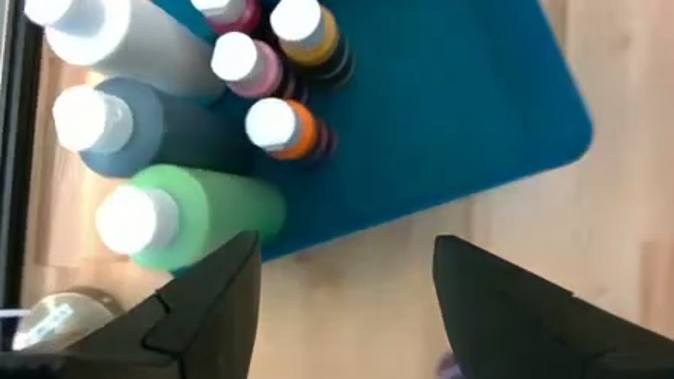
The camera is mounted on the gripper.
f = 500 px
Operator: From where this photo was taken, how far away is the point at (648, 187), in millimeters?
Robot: 316 millimeters.
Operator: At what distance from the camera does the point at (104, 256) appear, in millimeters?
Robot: 377 millimeters.
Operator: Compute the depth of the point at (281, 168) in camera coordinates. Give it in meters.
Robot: 0.354 meters.
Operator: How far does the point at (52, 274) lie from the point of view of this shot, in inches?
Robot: 15.1 inches.
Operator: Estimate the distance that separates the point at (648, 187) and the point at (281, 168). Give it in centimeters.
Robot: 23.5 centimeters.
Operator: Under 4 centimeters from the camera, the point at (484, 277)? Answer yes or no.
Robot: No.
